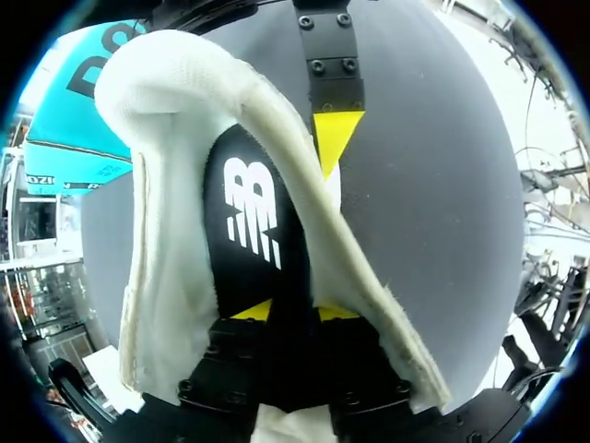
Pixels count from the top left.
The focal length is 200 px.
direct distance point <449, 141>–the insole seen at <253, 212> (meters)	0.156
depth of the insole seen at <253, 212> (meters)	0.109
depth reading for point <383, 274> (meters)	0.120
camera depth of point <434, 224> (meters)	0.112
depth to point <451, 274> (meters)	0.110
